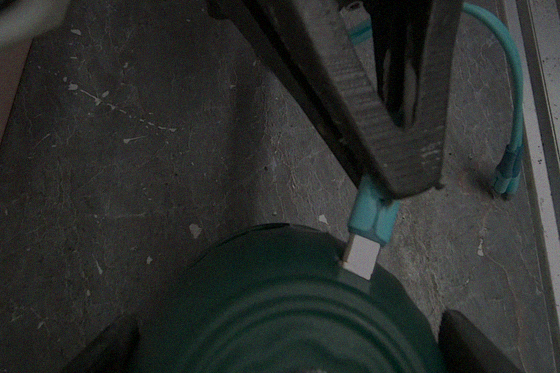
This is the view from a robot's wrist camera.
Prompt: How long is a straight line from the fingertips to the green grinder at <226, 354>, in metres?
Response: 0.03 meters.

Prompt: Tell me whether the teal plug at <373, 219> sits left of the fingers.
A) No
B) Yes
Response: A)

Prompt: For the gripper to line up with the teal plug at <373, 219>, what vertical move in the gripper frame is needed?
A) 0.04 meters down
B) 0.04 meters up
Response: B)

